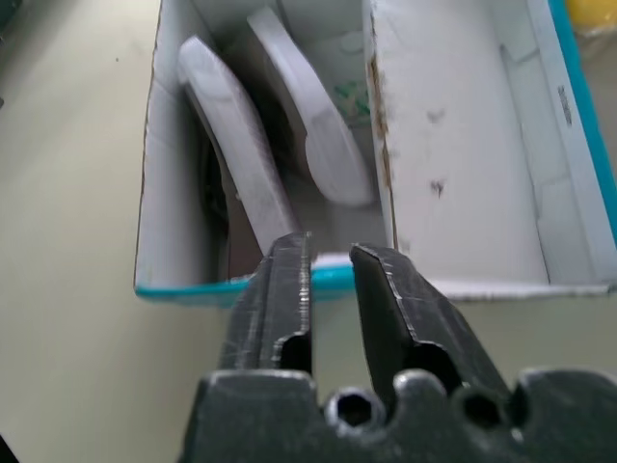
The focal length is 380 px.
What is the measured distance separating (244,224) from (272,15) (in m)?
0.138

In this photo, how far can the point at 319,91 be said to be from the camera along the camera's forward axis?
0.196 metres

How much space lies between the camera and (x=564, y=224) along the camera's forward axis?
167mm

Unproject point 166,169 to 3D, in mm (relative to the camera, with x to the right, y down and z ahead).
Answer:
(-74, -33, 202)

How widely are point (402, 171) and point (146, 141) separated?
5.07 inches

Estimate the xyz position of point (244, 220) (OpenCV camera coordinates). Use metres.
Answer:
(-0.032, -0.005, 0.201)

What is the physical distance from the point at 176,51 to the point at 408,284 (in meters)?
0.217

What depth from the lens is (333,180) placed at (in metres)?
0.201

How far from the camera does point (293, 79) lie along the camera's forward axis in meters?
0.201

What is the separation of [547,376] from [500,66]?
7.68 inches

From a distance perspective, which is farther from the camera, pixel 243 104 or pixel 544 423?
pixel 243 104

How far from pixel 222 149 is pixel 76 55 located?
279 millimetres

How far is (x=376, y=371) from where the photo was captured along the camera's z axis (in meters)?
0.075

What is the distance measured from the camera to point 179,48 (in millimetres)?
229

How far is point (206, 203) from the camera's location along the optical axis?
9.07 inches

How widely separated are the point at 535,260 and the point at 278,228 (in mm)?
122

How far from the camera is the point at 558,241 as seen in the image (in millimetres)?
170

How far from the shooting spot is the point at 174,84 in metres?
0.218

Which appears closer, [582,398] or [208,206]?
[582,398]

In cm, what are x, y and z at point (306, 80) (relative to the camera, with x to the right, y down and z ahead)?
(0.0, -7.9, 20.0)

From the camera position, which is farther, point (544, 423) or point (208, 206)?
point (208, 206)
